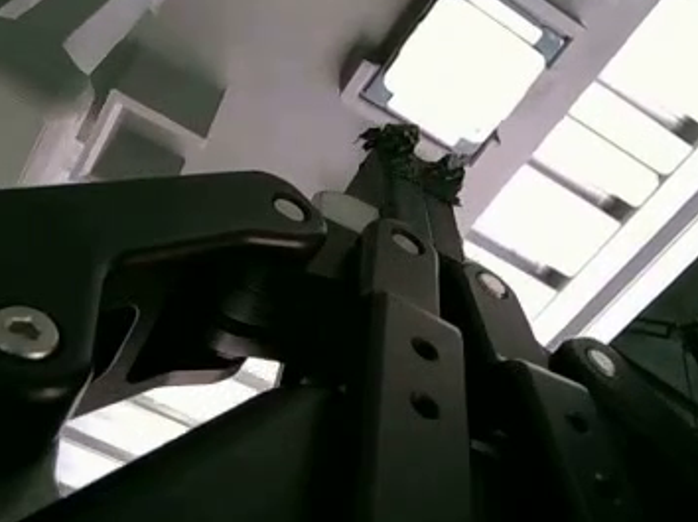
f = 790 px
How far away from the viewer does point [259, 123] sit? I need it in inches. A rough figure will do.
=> Approximately 11 inches
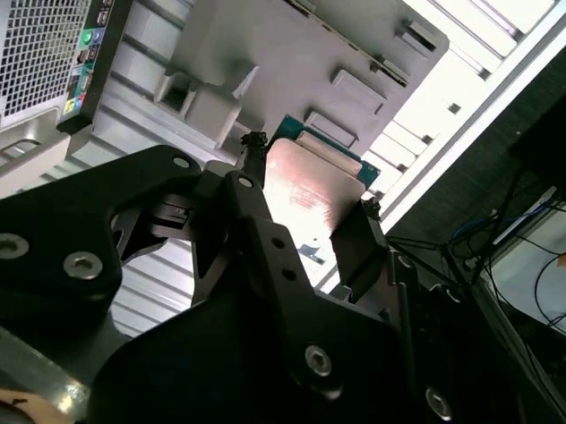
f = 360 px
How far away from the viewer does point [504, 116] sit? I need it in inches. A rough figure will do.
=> Approximately 46 inches
